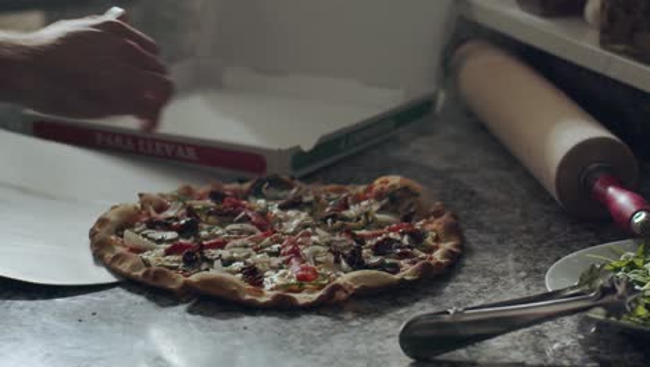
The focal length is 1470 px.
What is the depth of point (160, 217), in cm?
125.7
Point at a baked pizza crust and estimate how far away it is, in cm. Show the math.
Location: (263, 296)
Endpoints: (104, 263), (460, 252)
Apparent size = sqrt((460 - 104)**2 + (263 - 252)**2) = 356 px
Actual size ~ 28.1 cm
Distance from the camera = focal length * actual size / apparent size = 1470 * 28.1 / 356 = 116.0 cm
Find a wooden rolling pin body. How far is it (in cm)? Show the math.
Location: (540, 127)
Endpoints: (457, 50), (632, 186)
Apparent size = sqrt((632 - 457)**2 + (186 - 50)**2) = 222 px
Actual size ~ 20.3 cm
Distance from the camera = focal length * actual size / apparent size = 1470 * 20.3 / 222 = 134.4 cm
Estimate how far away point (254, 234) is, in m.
1.237
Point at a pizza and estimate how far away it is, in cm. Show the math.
Location: (279, 239)
Endpoints: (90, 242), (460, 237)
Apparent size = sqrt((460 - 90)**2 + (242 - 237)**2) = 370 px
Actual size ~ 30.7 cm
Distance from the camera = focal length * actual size / apparent size = 1470 * 30.7 / 370 = 122.0 cm
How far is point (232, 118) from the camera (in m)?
1.475
